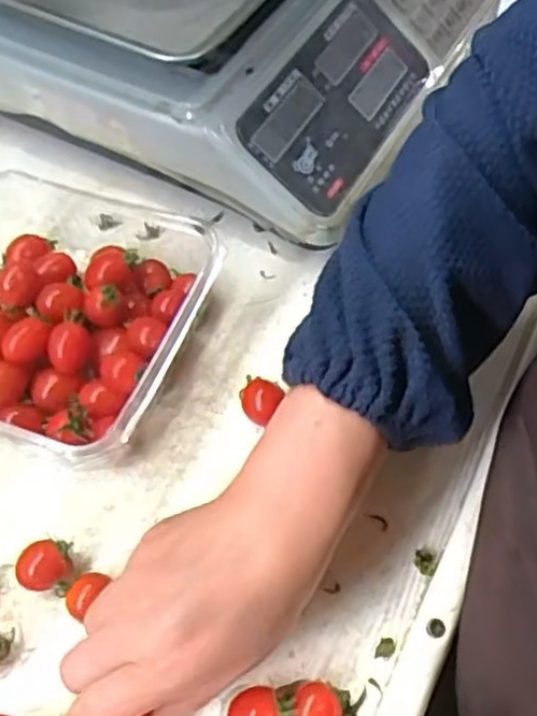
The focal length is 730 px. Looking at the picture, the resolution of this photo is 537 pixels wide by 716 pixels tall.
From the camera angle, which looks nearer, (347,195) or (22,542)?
(22,542)

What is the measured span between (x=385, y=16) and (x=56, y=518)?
16.58 inches

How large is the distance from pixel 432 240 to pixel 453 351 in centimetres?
5.3

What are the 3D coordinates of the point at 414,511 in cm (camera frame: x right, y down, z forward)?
(8.4, 8.8, 41.0)

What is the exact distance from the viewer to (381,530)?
16.07 inches

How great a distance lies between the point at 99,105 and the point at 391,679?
0.387m

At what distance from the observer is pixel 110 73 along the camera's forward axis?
1.545ft

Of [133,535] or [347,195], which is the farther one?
[347,195]

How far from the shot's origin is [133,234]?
525 mm

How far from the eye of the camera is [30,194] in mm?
549

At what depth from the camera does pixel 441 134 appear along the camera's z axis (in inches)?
13.66

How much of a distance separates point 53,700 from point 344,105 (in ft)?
1.333

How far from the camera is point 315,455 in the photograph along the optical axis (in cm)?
33.8

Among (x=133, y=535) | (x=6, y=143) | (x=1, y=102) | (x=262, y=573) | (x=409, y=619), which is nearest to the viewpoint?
(x=262, y=573)

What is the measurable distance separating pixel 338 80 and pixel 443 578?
339mm

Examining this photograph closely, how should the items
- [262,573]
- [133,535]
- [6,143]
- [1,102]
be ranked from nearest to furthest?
1. [262,573]
2. [133,535]
3. [1,102]
4. [6,143]

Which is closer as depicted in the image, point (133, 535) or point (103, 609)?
point (103, 609)

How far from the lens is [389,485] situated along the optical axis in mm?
417

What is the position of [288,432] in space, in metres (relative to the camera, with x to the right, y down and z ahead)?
(0.010, 0.036, 0.351)

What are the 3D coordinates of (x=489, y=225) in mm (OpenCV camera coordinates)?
(102, -61, 330)

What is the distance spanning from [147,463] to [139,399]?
0.184 ft

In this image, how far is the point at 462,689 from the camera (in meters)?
0.355

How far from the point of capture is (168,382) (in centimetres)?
46.7
